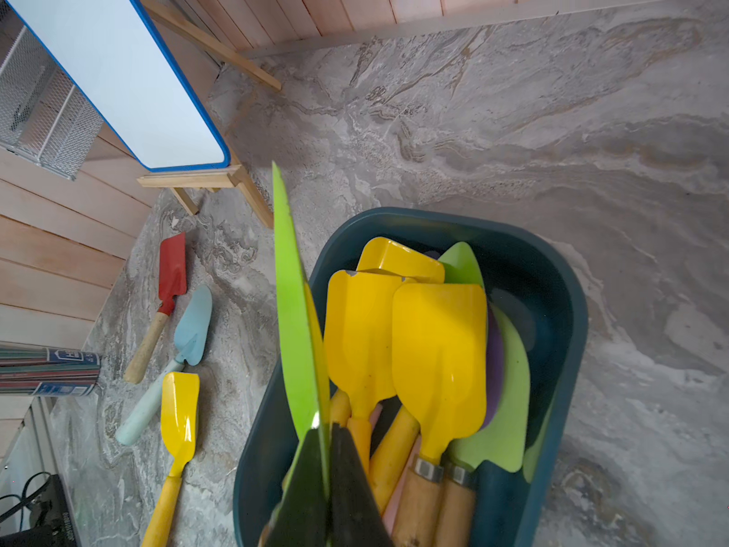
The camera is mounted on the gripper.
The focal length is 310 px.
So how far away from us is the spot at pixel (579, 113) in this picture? From the lens, the spot at pixel (579, 113) is about 24.9 centimetres away.
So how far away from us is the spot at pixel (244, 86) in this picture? From the lens, the spot at pixel (244, 86) is about 49.9 centimetres away.
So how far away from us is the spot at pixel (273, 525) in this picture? From the lens, the spot at pixel (273, 525) is about 6.1 centimetres away.
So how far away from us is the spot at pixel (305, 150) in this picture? From the lens, the spot at pixel (305, 150) is about 38.0 centimetres away.
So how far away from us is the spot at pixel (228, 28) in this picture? From the lens, the spot at pixel (228, 28) is about 53.2 centimetres away.
